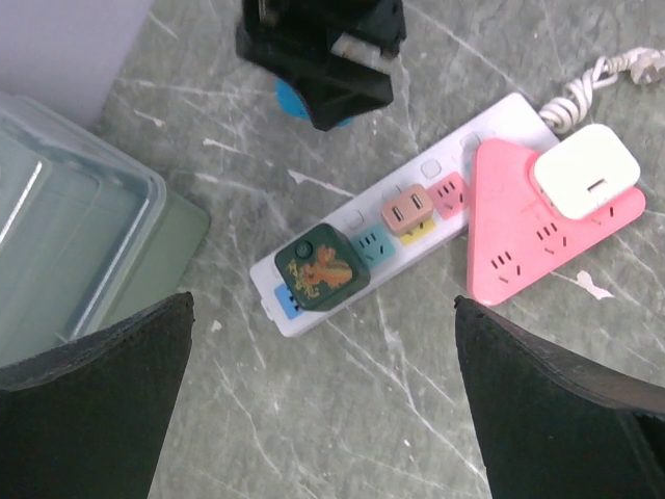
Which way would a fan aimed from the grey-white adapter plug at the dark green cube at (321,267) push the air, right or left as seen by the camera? left
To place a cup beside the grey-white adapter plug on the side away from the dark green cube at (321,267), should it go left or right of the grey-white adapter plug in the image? right
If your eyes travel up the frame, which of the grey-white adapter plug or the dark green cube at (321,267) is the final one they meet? the grey-white adapter plug
